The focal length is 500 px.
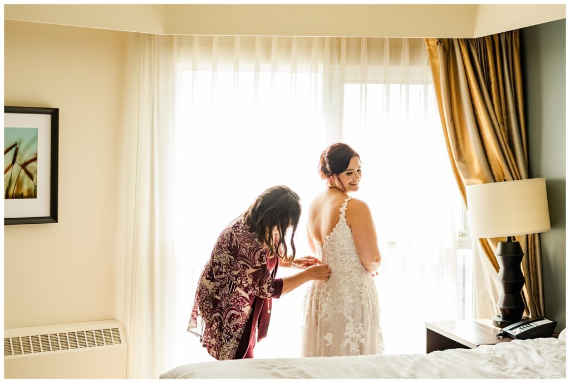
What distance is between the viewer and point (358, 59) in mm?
3203

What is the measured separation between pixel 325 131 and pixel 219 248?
3.82 ft

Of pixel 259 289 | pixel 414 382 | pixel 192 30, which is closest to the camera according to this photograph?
pixel 414 382

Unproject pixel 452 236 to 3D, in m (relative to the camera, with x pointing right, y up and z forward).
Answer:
(1.08, -0.29, 3.20)

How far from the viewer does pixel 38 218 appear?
9.86 ft

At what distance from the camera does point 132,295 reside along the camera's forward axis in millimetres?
3080

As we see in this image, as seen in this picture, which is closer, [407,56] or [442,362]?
[442,362]

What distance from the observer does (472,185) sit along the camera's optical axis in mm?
2814

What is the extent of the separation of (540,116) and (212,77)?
199cm

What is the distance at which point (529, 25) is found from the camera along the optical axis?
8.91ft

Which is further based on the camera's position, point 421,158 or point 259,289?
point 421,158

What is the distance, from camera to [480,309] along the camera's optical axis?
3.15 metres

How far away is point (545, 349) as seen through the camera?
1957 millimetres

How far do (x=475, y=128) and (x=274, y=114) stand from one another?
4.07 feet

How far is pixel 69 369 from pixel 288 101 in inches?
80.0

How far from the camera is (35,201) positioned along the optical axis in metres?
2.99

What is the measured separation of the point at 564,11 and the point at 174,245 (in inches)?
98.7

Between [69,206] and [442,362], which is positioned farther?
[69,206]

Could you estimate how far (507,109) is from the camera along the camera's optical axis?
3059mm

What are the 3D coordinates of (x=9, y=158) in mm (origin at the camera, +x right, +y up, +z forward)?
(-1629, 196, 2939)

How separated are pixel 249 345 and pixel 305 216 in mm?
1039

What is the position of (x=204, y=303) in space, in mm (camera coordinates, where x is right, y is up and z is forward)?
(-387, -537, 2389)

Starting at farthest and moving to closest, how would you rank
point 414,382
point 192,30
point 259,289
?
1. point 192,30
2. point 259,289
3. point 414,382
